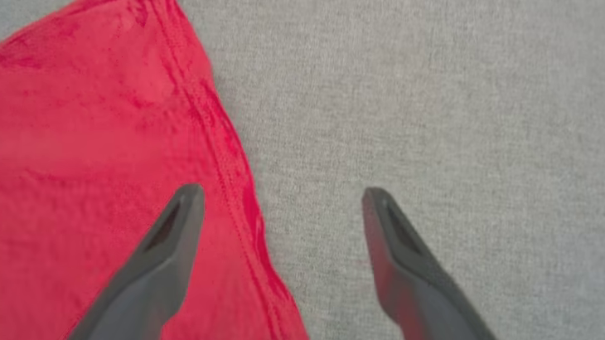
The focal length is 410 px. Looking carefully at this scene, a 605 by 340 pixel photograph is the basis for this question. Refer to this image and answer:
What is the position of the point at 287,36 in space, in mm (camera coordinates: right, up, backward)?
(-9, 79, -238)

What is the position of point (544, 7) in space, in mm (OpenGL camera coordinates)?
(144, 97, -251)

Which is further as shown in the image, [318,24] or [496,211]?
[318,24]

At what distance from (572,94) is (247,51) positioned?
0.181 metres

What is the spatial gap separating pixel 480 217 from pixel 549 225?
0.034 meters

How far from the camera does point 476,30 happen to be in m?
0.243

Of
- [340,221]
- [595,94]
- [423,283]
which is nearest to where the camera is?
[423,283]

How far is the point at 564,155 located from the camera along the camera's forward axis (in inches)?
8.68

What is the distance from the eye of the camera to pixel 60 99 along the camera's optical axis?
0.736 feet

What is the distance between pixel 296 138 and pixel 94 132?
11.3 cm

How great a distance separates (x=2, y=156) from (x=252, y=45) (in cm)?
15.5

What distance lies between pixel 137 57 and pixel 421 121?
0.165 meters

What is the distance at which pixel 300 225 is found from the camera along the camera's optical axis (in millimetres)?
205

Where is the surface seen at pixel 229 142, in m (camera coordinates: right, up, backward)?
(-0.039, 0.015, -0.215)

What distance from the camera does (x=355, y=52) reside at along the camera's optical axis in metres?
0.235

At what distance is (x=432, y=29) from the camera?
0.793 feet

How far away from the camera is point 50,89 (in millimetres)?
226

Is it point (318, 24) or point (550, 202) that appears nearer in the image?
point (550, 202)

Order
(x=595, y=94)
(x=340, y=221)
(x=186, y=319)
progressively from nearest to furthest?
(x=186, y=319) < (x=340, y=221) < (x=595, y=94)

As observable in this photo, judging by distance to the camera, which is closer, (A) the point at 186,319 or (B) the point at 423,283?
(B) the point at 423,283

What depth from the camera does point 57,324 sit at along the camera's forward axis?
190mm

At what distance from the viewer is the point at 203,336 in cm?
18.9

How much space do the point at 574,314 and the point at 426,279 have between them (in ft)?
0.535
